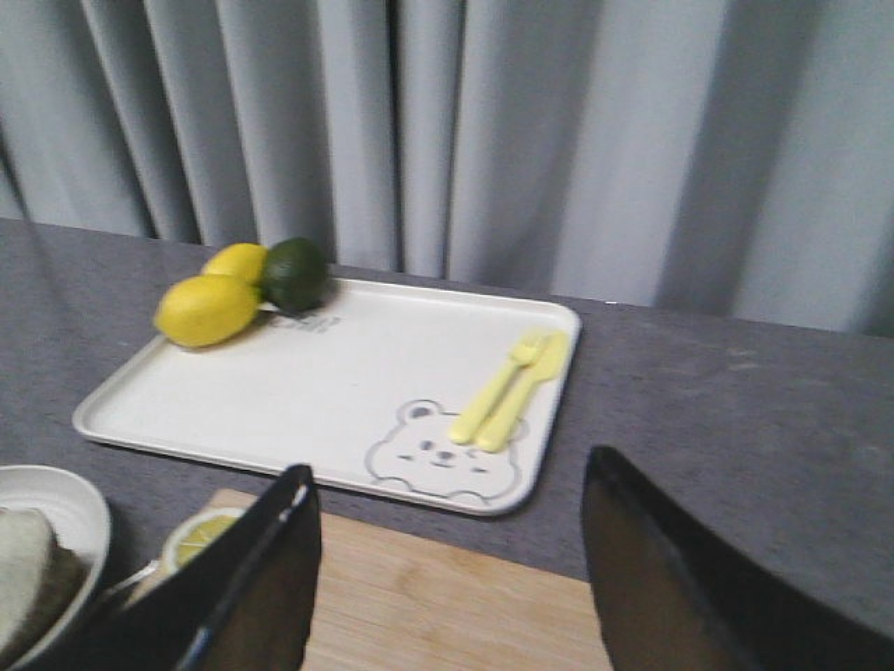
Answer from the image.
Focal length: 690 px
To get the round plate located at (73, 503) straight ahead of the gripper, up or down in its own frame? down
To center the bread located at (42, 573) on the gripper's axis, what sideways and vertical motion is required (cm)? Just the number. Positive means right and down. -22.5, 19.4
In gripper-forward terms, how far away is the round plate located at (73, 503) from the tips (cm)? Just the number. 29.3
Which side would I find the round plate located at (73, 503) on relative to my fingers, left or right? left
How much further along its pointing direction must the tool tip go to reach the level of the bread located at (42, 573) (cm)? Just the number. 20.9
